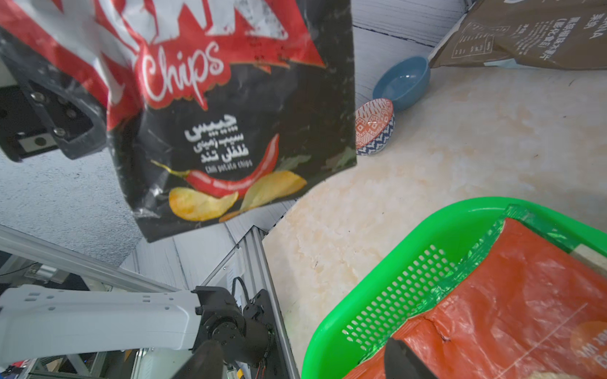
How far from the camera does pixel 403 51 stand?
557 mm

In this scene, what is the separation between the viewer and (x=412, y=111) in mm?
473

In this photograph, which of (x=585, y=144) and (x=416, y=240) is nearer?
(x=416, y=240)

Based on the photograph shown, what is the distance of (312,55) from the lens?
122mm

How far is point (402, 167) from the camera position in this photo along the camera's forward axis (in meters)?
0.414

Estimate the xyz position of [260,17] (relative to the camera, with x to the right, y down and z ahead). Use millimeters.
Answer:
(-19, -70, 111)

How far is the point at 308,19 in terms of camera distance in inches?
4.50

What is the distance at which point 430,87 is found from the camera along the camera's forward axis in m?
0.471

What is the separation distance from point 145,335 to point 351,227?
326mm

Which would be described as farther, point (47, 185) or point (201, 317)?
point (47, 185)

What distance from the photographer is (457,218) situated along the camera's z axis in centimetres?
22.2

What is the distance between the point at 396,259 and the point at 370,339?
90 mm

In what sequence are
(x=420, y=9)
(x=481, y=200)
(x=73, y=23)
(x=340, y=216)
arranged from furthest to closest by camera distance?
(x=420, y=9) > (x=340, y=216) > (x=481, y=200) > (x=73, y=23)

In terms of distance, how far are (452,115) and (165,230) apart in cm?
43.4

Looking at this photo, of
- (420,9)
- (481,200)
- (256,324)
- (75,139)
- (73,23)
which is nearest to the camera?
(73,23)

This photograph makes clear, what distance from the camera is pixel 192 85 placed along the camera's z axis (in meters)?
0.120

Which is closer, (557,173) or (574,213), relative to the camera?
(574,213)

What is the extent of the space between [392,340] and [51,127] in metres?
0.230

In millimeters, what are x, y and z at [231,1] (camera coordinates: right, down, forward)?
(-30, -73, 108)

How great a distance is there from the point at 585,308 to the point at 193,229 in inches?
9.41

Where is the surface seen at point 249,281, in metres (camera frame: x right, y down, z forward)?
(-0.118, 0.190, 0.523)

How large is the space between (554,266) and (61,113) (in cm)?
32.9

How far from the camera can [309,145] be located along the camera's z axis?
0.485 ft
